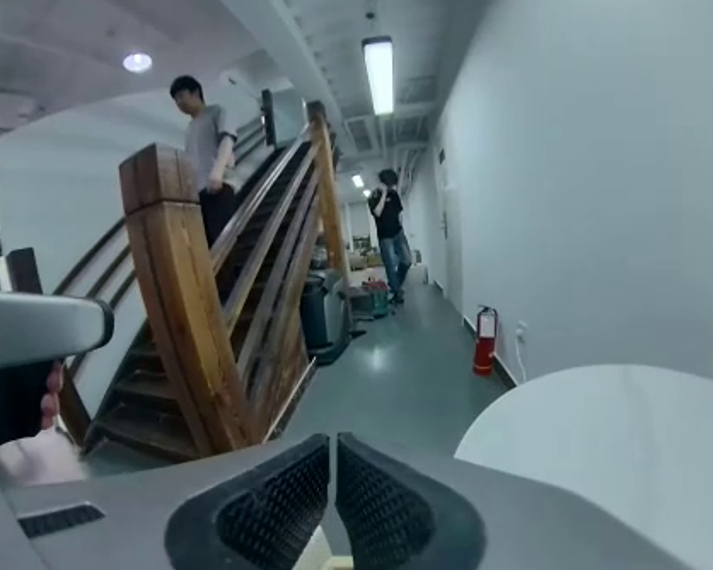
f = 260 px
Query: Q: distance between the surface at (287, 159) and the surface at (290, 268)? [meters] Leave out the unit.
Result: 0.735
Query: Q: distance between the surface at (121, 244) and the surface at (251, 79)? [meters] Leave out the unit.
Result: 4.132
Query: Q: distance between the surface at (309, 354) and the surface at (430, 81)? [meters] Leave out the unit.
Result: 3.175
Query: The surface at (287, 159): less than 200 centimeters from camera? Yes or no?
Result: yes
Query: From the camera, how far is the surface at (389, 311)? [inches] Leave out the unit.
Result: 130.2
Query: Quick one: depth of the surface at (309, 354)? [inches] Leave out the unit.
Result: 79.6
